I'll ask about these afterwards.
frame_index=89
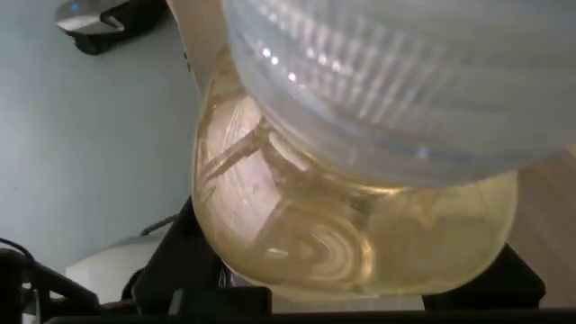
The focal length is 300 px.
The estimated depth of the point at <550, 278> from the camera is 34.3cm.
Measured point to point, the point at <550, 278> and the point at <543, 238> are 4.6cm apart.
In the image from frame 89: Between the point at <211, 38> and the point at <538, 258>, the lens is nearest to the point at <538, 258>.
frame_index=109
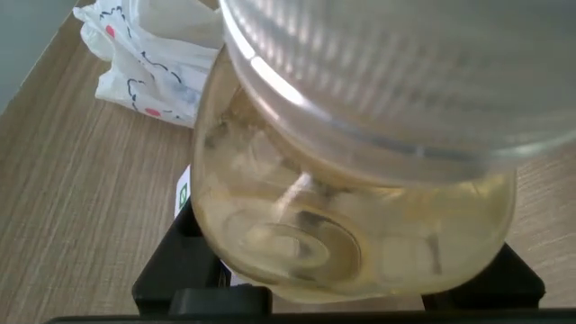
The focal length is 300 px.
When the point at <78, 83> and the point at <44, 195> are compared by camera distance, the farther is the point at <78, 83>.
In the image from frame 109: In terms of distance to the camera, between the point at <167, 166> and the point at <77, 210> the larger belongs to the point at <167, 166>.
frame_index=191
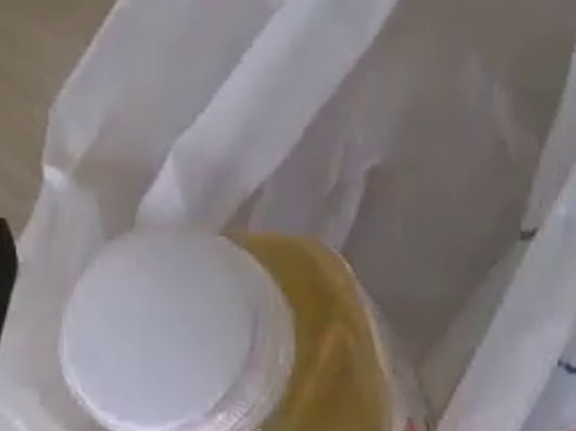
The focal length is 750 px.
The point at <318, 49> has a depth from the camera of 28.6cm.
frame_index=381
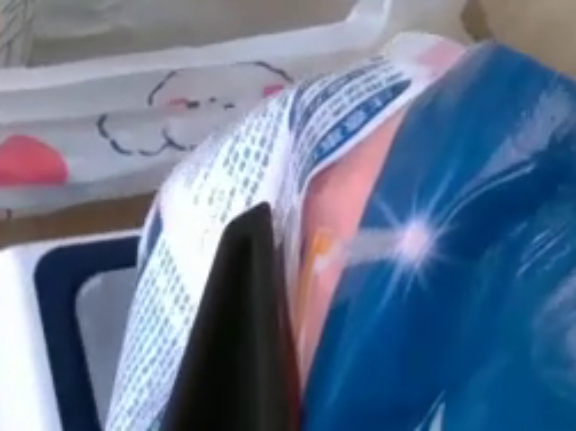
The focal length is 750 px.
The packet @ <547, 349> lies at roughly 6.5cm from the camera.
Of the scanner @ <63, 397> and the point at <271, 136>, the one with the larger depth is the scanner @ <63, 397>.
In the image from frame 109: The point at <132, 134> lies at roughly 25.2cm from the camera.
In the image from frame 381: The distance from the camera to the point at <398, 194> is 7.8cm.
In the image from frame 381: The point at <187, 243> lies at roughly 14.0cm from the camera.
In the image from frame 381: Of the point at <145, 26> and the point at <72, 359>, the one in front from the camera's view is the point at <72, 359>.
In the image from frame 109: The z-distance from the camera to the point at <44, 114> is 22.3cm.
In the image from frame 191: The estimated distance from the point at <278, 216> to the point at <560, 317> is 13.0cm.
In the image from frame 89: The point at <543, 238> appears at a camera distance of 36.3cm.
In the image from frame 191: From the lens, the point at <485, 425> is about 19.3cm away.
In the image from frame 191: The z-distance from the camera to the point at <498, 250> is 27.2cm.
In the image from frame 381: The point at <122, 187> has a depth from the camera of 27.9cm.
